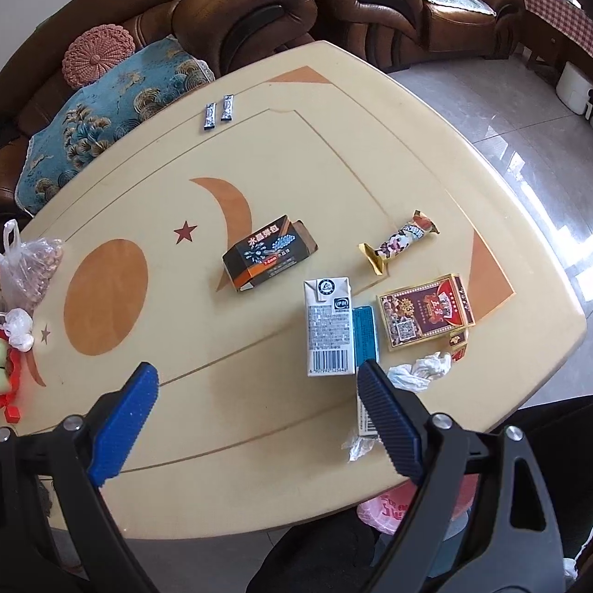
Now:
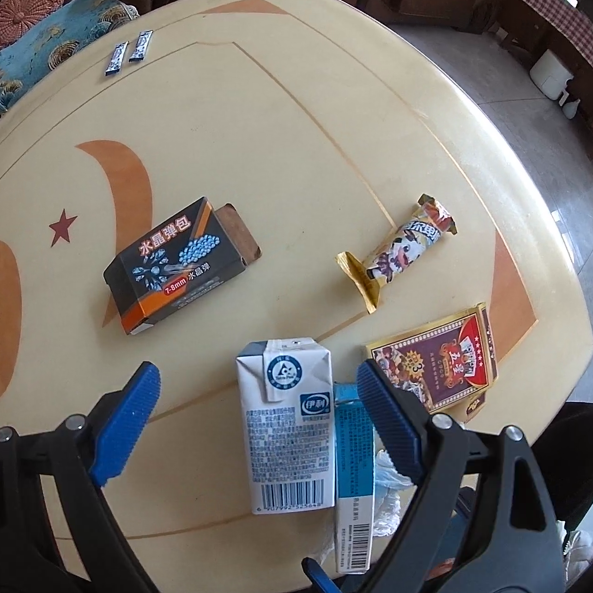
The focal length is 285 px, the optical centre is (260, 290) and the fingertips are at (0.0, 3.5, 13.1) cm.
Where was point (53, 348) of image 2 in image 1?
[174, 306]
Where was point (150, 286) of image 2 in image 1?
[255, 261]
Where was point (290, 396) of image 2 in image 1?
[329, 298]
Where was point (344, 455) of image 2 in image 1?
[358, 337]
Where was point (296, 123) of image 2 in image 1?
[337, 169]
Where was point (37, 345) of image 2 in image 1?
[159, 306]
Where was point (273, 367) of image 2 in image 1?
[321, 284]
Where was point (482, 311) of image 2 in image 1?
[455, 277]
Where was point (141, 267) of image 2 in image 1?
[249, 251]
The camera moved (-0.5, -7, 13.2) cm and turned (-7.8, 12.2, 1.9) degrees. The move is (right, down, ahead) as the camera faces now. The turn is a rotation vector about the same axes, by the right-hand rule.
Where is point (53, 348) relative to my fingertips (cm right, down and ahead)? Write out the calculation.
Same point in image 1: (174, 306)
Lens distortion: too large to triangulate
Estimated depth ≈ 19.6 cm
Right of the camera ≈ -18.1 cm
Down from the camera ≈ 5.0 cm
From the fingertips = (right, down, depth) − fingertips = (-18.1, 5.0, 19.6) − (0.0, 3.5, 13.1) = (-18.1, 1.5, 6.5) cm
Between the fingers? no
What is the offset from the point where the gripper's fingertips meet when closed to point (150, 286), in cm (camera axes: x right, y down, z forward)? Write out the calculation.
Same point in image 1: (255, 261)
Lens distortion: small
With the camera's turn undone = (255, 261) rotated by (7.8, -12.2, -1.9) degrees = (190, 221)
Shift in y = 221 − 286 = -65 px
Pixels from centre = 221 − 290 = -69 px
Depth = (focal length × move down − pixels from centre × move ahead) / shift = (285 × (-7) − (-69) × 13.2) / (-65) = (-1995 − (-910.8)) / (-65) = -1084.2 / (-65) = 16.7 cm
Right of the camera ≈ -6.9 cm
Down from the camera ≈ -0.3 cm
From the fingertips = (right, down, depth) − fingertips = (-6.9, -0.3, 16.7) − (0.0, 3.5, 13.1) = (-6.9, -3.8, 3.6) cm
Between the fingers? no
